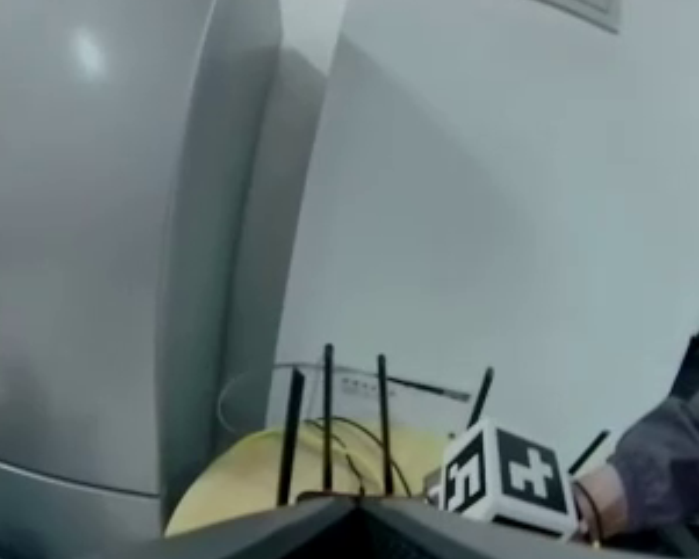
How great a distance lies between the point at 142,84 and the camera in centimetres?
30.2

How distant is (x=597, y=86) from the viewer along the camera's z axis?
582 millimetres

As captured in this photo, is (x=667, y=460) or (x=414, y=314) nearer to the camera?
(x=667, y=460)

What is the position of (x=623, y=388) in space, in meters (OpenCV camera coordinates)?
(0.629, 0.227, 0.653)

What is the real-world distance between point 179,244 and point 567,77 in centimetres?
73.1

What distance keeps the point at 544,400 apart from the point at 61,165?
2.904 feet

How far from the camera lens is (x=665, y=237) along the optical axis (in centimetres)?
60.9

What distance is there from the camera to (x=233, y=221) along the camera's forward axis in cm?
71.1

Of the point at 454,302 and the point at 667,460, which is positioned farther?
the point at 454,302

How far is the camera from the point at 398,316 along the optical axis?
653 millimetres

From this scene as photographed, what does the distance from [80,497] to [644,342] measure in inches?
43.08

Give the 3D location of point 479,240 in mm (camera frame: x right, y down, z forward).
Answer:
(238, -77, 630)

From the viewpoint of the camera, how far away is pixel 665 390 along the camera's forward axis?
64.9cm

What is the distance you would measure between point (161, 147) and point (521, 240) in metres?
0.592

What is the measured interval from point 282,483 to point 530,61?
0.791 meters

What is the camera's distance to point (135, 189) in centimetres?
31.7

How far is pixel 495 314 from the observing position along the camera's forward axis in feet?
2.118

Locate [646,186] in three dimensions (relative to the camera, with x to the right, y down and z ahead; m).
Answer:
(0.605, -0.214, 0.600)

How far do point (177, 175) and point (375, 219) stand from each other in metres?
0.371

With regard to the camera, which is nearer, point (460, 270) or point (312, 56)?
point (460, 270)

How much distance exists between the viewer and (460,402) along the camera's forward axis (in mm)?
646

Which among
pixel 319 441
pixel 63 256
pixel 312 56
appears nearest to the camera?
pixel 63 256

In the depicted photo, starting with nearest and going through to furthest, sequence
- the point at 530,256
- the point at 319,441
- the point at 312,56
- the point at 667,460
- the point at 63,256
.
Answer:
1. the point at 667,460
2. the point at 63,256
3. the point at 319,441
4. the point at 530,256
5. the point at 312,56
